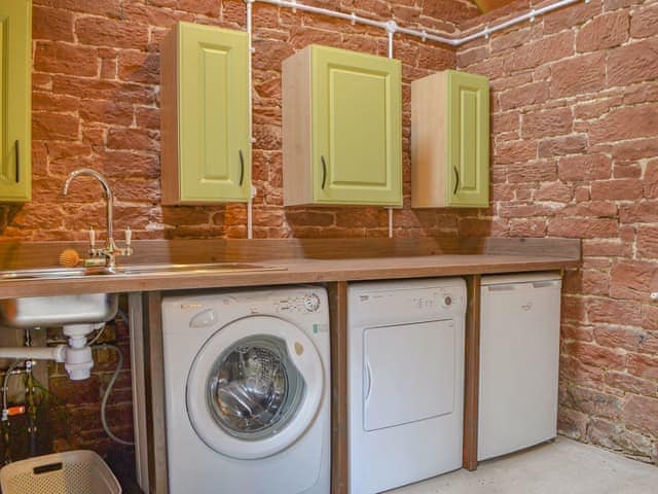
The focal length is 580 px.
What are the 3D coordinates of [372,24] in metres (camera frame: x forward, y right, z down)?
(3.29, 0.25, -1.26)

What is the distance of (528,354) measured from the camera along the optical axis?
277 cm

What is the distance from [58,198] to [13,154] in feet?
1.29

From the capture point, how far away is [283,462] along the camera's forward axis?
2.15 metres

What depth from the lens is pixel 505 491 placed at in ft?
7.88

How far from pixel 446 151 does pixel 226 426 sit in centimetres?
190

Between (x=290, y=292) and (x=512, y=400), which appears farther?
(x=512, y=400)

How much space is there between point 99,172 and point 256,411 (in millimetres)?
1251

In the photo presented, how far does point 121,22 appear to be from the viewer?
8.46ft

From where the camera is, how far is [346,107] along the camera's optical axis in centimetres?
280

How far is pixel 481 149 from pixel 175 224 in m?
1.75

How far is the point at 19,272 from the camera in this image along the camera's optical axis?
7.43 ft

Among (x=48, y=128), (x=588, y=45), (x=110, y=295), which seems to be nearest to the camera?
(x=110, y=295)

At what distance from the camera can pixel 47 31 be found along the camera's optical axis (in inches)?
95.8

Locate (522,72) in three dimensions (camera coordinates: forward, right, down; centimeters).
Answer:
(321, 108, -97)

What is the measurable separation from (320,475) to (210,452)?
0.48 meters

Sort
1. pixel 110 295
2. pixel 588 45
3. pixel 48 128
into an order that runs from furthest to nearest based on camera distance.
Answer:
pixel 588 45 → pixel 48 128 → pixel 110 295

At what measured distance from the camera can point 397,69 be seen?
2.95m

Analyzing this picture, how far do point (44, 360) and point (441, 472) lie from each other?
177 cm

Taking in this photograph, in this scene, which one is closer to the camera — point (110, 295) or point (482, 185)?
point (110, 295)

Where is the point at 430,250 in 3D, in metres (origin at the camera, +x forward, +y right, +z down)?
(3.51, 0.61, 0.02)

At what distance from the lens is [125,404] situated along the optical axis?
263 cm

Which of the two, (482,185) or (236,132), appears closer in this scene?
(236,132)
